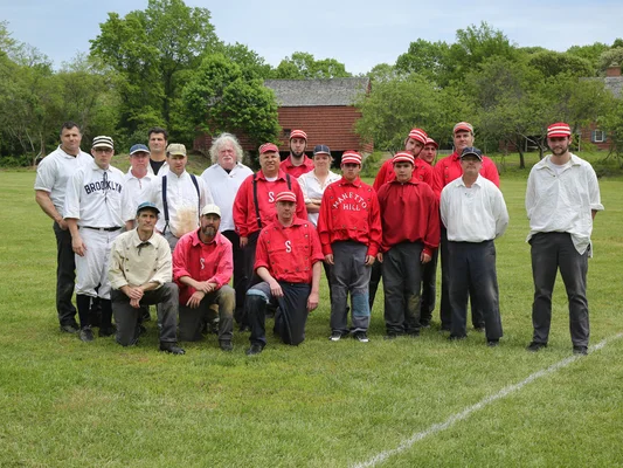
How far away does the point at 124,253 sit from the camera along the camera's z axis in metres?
7.33

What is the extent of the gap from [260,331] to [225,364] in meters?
0.66

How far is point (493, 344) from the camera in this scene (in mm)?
7506

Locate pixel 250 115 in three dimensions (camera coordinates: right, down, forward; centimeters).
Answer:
(-480, -938, 5370)

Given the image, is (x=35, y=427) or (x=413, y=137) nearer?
(x=35, y=427)

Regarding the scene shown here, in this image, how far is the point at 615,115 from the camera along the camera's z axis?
1747 inches

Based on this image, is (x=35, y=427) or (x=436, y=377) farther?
(x=436, y=377)

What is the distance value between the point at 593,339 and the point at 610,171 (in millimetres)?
41852

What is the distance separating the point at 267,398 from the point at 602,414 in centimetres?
265

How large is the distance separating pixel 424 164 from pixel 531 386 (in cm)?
347

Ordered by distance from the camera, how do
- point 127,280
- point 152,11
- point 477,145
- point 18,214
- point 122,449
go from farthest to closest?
1. point 152,11
2. point 477,145
3. point 18,214
4. point 127,280
5. point 122,449

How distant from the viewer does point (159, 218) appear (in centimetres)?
794

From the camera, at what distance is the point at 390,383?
6.03 metres

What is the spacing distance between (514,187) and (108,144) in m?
32.5

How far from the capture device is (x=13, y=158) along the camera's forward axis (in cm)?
5976

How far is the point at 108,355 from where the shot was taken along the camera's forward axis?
6.88m

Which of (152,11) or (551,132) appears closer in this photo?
(551,132)

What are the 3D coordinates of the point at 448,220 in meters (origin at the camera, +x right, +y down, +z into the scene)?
(1.58, -0.16, 7.81)

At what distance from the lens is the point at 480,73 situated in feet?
200

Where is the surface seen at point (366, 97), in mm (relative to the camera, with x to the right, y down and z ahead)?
(4481, -11102, 55253)

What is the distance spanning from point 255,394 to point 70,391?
60.2 inches

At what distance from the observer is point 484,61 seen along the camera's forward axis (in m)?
66.6

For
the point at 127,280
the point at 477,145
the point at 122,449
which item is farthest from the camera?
the point at 477,145
